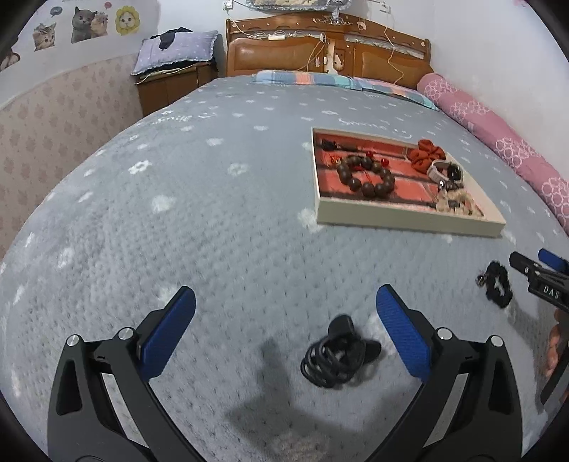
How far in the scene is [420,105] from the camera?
1.085 m

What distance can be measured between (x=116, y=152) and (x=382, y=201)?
1.962 ft

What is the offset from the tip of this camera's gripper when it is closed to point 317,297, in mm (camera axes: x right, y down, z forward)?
(29, 26, 49)

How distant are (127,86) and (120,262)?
177.4cm

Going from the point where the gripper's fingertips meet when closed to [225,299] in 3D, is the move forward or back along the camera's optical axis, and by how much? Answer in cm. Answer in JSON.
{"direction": "forward", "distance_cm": 4.4}

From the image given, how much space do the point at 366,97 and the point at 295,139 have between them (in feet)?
2.789

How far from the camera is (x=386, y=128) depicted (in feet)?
1.804

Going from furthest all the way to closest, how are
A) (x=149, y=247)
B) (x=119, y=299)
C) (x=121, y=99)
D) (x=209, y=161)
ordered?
(x=121, y=99), (x=209, y=161), (x=149, y=247), (x=119, y=299)

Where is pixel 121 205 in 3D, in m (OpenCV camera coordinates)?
(-0.238, -0.031, 0.256)

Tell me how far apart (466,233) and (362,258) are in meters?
0.186

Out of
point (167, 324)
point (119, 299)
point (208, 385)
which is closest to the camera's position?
point (167, 324)

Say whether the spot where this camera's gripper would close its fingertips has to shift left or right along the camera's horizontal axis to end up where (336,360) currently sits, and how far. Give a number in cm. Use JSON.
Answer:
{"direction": "right", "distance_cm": 3.0}

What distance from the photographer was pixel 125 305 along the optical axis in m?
0.154

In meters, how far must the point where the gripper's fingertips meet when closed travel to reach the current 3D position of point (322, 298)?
0.064

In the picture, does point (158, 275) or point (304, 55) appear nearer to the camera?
point (158, 275)

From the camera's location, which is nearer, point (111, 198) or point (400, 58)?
point (111, 198)

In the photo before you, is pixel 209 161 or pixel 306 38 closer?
pixel 209 161

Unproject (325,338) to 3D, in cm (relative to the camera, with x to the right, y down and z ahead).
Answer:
(2.5, 6.8, 12.0)

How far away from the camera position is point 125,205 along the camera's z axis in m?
0.255

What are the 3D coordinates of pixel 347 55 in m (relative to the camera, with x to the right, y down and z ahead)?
(0.489, -1.326, 1.272)

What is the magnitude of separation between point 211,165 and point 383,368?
0.354 metres

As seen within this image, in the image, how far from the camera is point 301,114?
585 millimetres

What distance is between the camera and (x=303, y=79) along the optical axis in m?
1.116

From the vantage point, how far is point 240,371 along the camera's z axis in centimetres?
13.2

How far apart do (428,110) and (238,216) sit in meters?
1.394

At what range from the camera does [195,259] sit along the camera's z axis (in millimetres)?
202

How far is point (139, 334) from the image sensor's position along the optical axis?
0.206 ft
